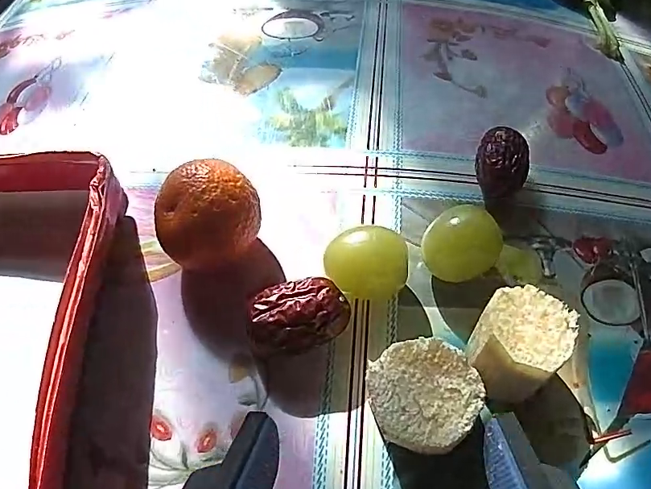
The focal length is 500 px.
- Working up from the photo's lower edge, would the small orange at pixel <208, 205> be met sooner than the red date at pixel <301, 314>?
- no
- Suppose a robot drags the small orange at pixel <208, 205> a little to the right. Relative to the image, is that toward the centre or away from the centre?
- toward the centre
